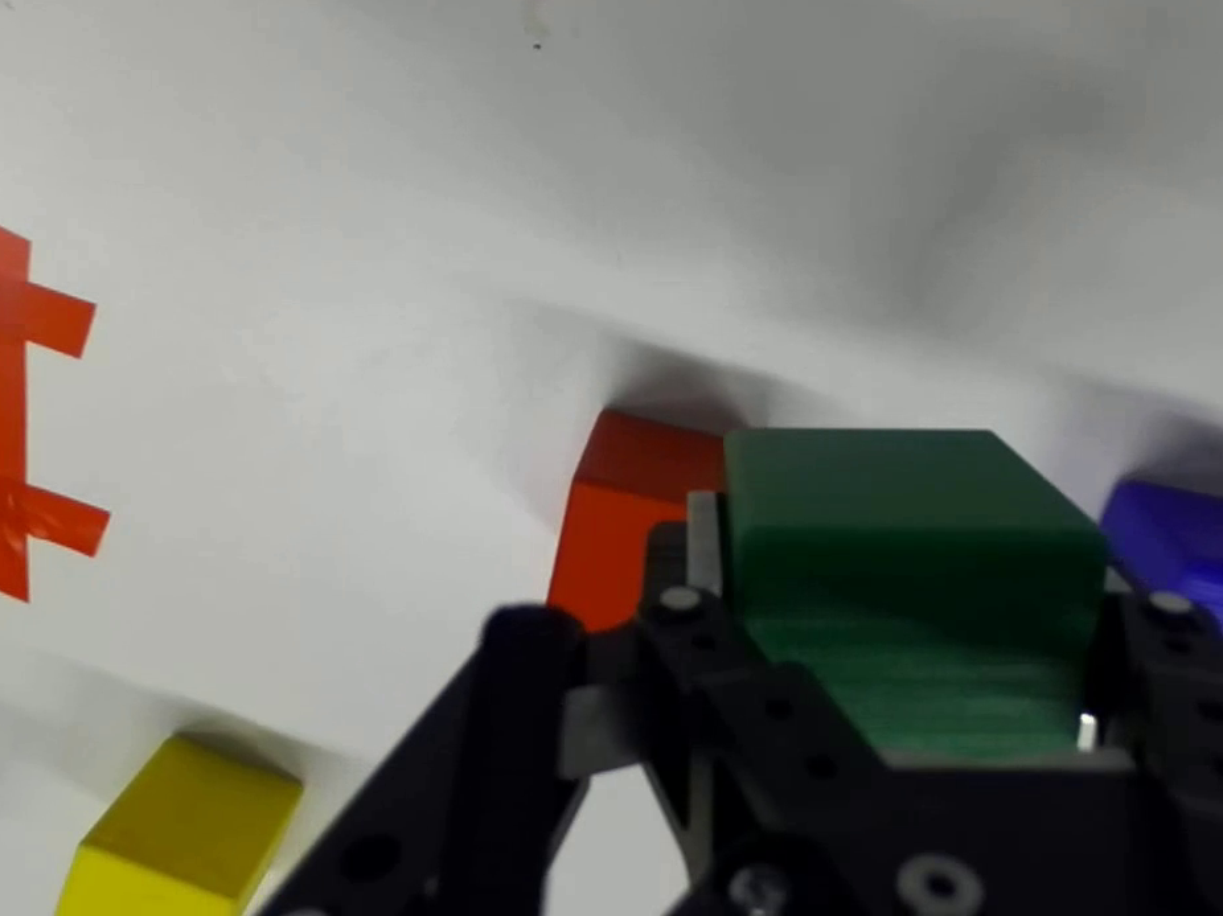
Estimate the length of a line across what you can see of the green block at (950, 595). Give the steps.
Physical span: about 5.3 cm
Edge pixels: (731, 595), (1100, 595)
Span in pixels = 1100 - 731 = 369 px
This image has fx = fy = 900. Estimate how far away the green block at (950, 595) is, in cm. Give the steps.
Depth = focal length * physical span / span in pixels = 900 * 5.3 / 369 = 12.9 cm
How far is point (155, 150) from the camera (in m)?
0.240
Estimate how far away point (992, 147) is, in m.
0.232
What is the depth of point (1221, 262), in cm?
24.1
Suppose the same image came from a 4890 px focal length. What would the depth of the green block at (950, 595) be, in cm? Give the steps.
Depth = focal length * physical span / span in pixels = 4890 * 5.3 / 369 = 70.2 cm
